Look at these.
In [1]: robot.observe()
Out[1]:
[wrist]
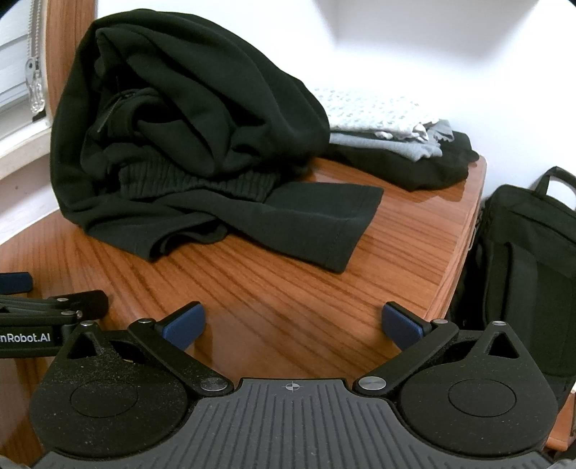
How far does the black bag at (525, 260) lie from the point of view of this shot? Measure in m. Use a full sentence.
The black bag at (525, 260) appears at a camera distance of 0.339 m.
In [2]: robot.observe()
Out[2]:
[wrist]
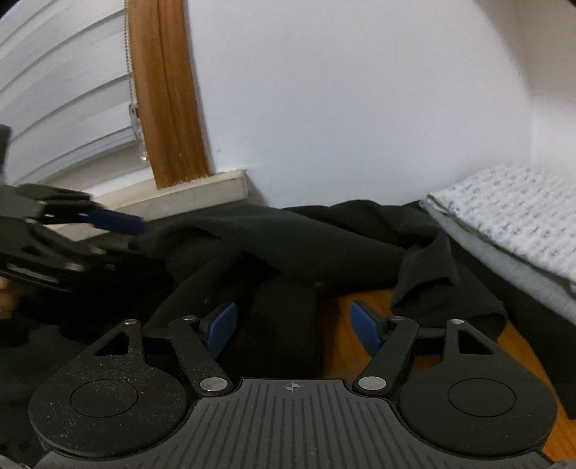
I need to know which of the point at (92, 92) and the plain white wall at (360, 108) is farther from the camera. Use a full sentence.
Seen from the camera, of the point at (92, 92) and the plain white wall at (360, 108) the further one is the point at (92, 92).
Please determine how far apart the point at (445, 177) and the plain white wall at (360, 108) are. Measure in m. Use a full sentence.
Going straight from the point at (445, 177) to the plain white wall at (360, 108) covers 0.158 m.
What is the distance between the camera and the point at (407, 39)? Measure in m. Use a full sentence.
The distance between the lens and the point at (407, 39) is 0.258 m.
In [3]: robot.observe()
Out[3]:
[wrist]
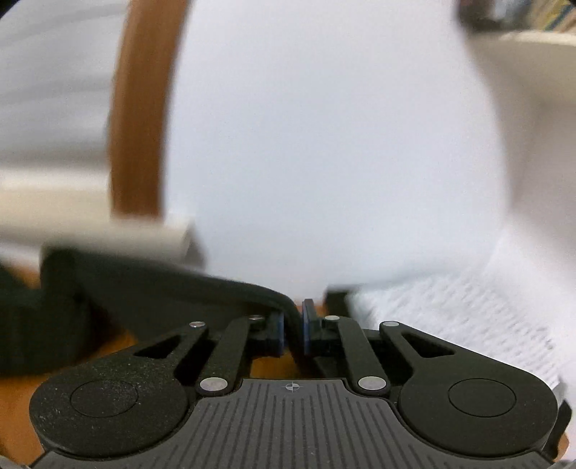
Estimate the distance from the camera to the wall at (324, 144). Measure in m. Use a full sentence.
The estimated depth of the wall at (324, 144) from the camera is 0.287 m.
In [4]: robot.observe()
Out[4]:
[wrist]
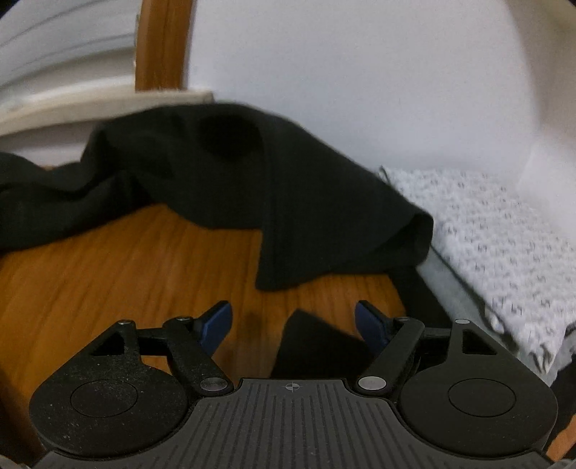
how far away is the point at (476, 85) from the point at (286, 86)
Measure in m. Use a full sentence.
The distance of the point at (286, 86) from the point at (476, 85) is about 0.260 m.
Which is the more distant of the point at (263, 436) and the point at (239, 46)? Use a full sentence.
Comparing how far the point at (263, 436) and the point at (239, 46) are from the camera, the farther is the point at (239, 46).
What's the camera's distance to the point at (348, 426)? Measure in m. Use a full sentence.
The point at (348, 426) appears at a camera distance of 0.041 m.
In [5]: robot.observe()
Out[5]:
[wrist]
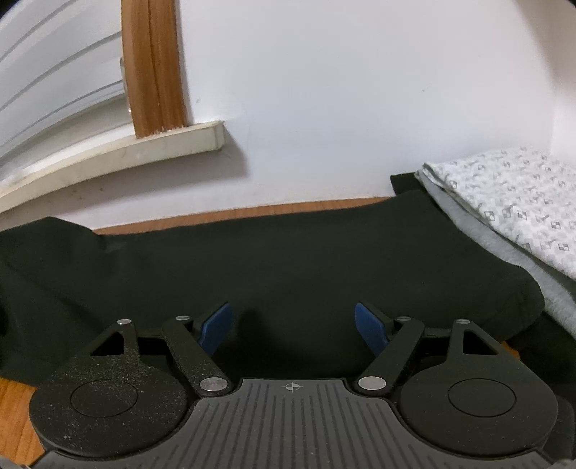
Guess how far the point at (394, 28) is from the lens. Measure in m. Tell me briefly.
The depth of the point at (394, 28) is 0.227 m.
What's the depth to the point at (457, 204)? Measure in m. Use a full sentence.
The camera sees the point at (457, 204) at a depth of 0.244 m.
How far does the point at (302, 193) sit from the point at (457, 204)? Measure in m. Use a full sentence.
Going straight from the point at (457, 204) to the point at (302, 193) covers 0.183 m.
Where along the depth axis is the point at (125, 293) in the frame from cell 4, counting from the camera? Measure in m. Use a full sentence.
From the lens, the point at (125, 293) in the frame from cell 4 is about 0.173 m away.
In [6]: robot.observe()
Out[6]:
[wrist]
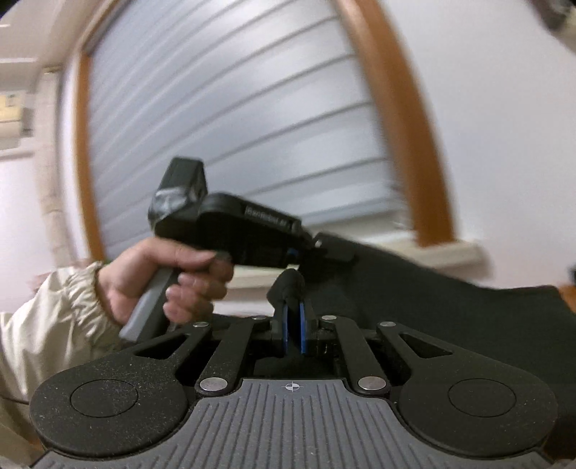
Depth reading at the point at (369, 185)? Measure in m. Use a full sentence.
The range from the camera to the point at (369, 185) is 0.527 m.
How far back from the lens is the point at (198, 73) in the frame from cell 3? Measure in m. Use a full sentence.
The point at (198, 73) in the frame from cell 3 appears at a camera distance of 0.225 m.
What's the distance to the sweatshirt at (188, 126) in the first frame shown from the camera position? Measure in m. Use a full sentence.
From the look of it, the sweatshirt at (188, 126) in the first frame shown is 0.203 m from the camera.
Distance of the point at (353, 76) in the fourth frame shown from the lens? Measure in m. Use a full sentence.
The picture puts the point at (353, 76) in the fourth frame shown at a depth of 0.275 m.
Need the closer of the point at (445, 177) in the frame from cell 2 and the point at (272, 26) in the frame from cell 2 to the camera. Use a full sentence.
Checking the point at (445, 177) in the frame from cell 2 against the point at (272, 26) in the frame from cell 2, the one with less depth is the point at (272, 26) in the frame from cell 2.
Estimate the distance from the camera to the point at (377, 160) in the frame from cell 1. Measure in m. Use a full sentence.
The estimated depth of the point at (377, 160) in the frame from cell 1 from the camera is 0.322 m.
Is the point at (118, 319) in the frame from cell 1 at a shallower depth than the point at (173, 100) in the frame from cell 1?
Yes
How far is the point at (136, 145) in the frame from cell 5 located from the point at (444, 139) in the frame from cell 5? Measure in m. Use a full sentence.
The straight-line distance between the point at (136, 145) in the frame from cell 5 and the point at (444, 139) in the frame from cell 5 is 0.376 m.
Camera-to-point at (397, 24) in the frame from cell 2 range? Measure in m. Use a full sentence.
The point at (397, 24) in the frame from cell 2 lies at roughly 0.249 m from the camera.
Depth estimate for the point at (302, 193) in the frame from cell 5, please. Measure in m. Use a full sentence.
The picture puts the point at (302, 193) in the frame from cell 5 at a depth of 0.330 m.
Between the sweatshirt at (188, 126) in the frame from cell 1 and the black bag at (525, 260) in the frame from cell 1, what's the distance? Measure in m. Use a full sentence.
The sweatshirt at (188, 126) in the frame from cell 1 and the black bag at (525, 260) in the frame from cell 1 are 0.530 m apart.
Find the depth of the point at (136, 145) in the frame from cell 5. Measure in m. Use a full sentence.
From where the picture was taken, the point at (136, 145) in the frame from cell 5 is about 0.254 m away.
